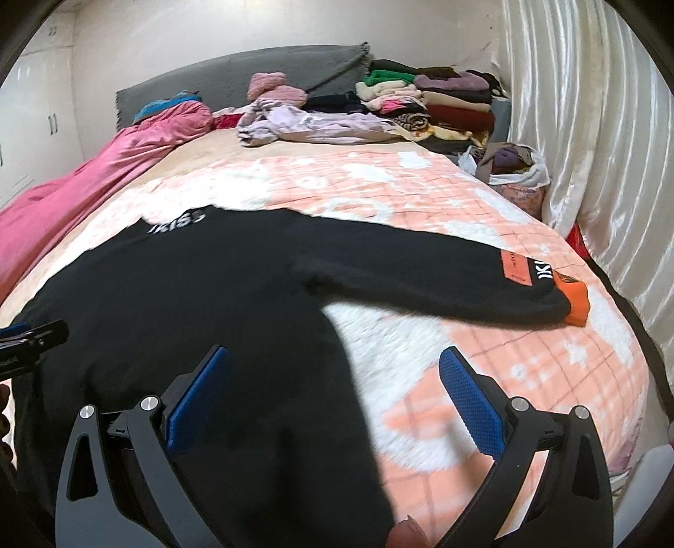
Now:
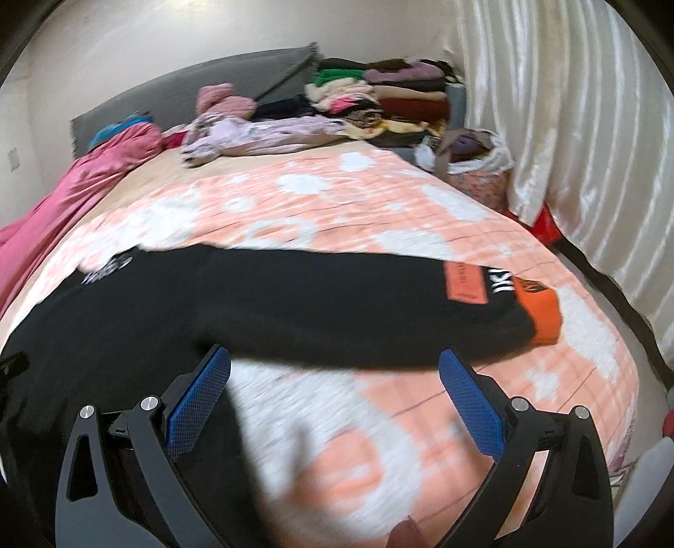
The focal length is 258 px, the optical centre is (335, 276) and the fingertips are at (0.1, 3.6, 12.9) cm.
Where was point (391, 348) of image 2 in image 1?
[466, 304]
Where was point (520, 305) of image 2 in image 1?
[558, 290]
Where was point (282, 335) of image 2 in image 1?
[383, 283]
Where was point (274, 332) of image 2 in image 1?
[377, 281]
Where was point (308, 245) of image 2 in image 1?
[387, 222]
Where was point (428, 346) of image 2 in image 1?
[491, 308]
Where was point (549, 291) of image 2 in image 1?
[581, 283]
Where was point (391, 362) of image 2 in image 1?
[465, 316]
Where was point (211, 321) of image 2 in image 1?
[315, 268]
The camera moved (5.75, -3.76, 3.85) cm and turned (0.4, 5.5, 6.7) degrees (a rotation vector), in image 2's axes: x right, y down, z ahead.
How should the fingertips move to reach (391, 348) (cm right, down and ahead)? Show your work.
Same point in image 1: (466, 304)
Lens distortion: large, but it has little effect on this depth
Without the rotation = (466, 304) rotated by (-0.4, -5.5, -6.7) degrees = (439, 291)
Parallax in y = 291 - 348 = -57 px
Pixels from centre = 291 - 276 = 15 px
Depth = (focal length · move down - pixels from centre · move ahead) / parallax = (258 · (-3.76) - 15 · 3.85) / (-57) = (-970.08 - 57.75) / (-57) = -1027.83 / (-57) = 18.0 cm
Right of the camera ≈ 4.1 cm
Down from the camera ≈ 5.2 cm
Offset = (right, down, depth) - fingertips = (4.1, 5.2, 18.0) - (0.1, 3.6, 12.9) = (4.0, 1.6, 5.1) cm
Between the fingers? no
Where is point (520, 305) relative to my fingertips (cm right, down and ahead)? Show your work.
Same point in image 1: (558, 290)
Lens distortion: too large to triangulate
Depth ≈ 19.1 cm
Right of the camera ≈ 17.0 cm
Down from the camera ≈ 2.6 cm
Offset = (right, down, depth) - fingertips = (17.0, 2.6, 19.1) - (0.1, 3.6, 12.9) = (16.9, -1.0, 6.2) cm
Between the fingers? no
